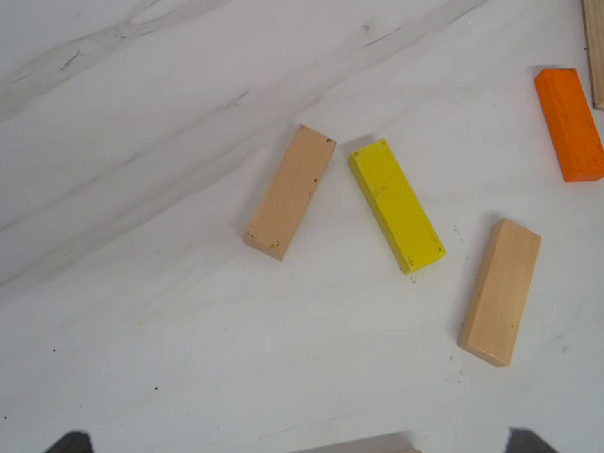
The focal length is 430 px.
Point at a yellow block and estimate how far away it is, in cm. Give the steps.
Location: (411, 236)
Endpoints: (366, 146), (426, 264)
Apparent size = √((426 − 366)² + (264 − 146)²) = 132 px
Physical size ≈ 8.7 cm
Depth = focal length × physical size ÷ apparent size = 430 × 8.7 ÷ 132 = 28.3 cm
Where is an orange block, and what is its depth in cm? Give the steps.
Location: (559, 87)
Endpoints: (552, 69), (589, 180)
Apparent size = √((589 − 552)² + (180 − 69)²) = 117 px
Physical size ≈ 9.0 cm
Depth = focal length × physical size ÷ apparent size = 430 × 9.0 ÷ 117 = 33.1 cm
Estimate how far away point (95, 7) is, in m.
0.342
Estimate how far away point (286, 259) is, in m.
0.289
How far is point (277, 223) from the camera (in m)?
0.282
